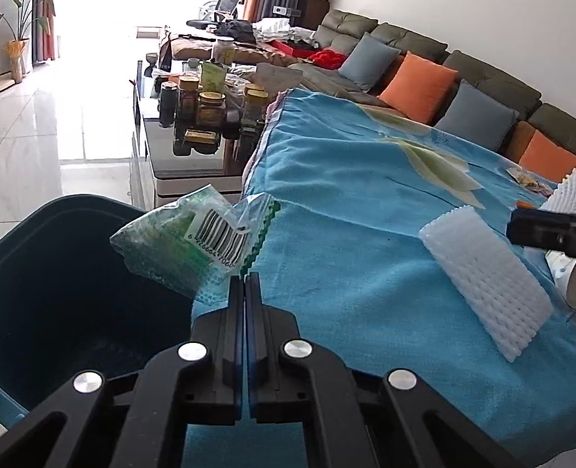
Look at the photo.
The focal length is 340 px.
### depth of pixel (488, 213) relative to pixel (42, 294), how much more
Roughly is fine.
~4 inches

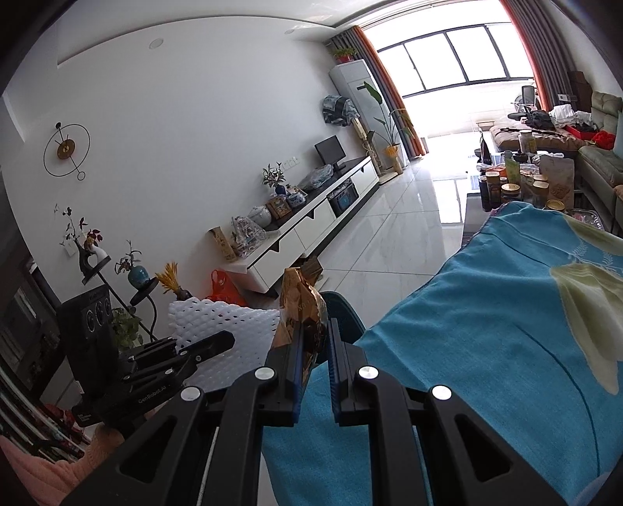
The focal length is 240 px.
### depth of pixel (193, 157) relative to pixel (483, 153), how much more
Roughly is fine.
~20 inches

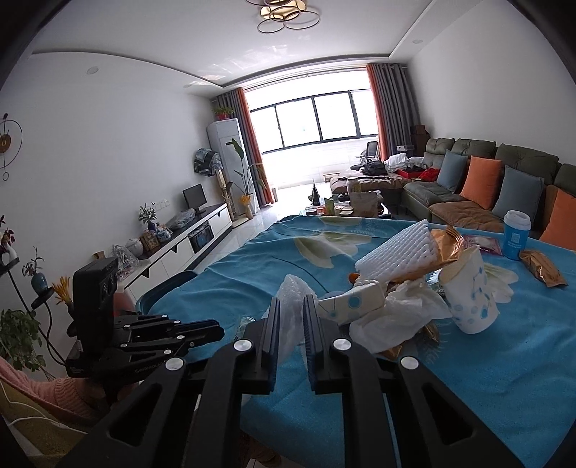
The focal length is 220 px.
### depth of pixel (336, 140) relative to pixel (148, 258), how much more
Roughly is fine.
~104 inches

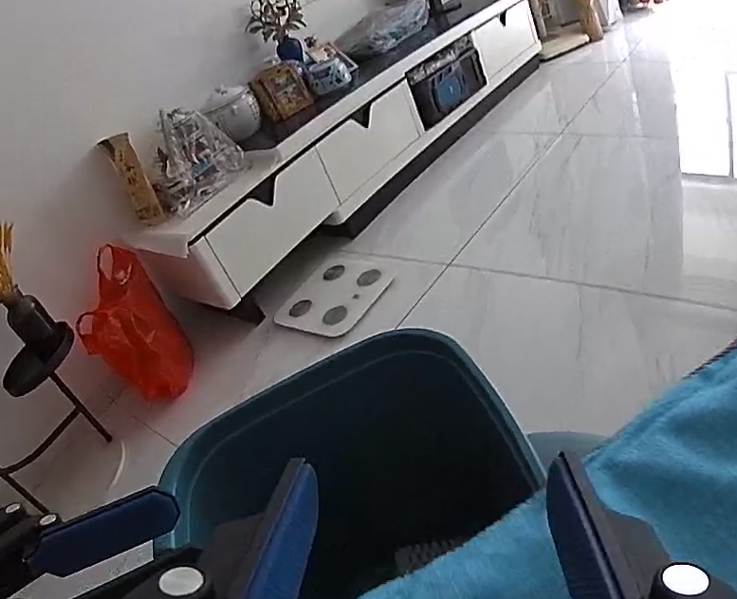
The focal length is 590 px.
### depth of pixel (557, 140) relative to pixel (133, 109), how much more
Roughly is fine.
~13 inches

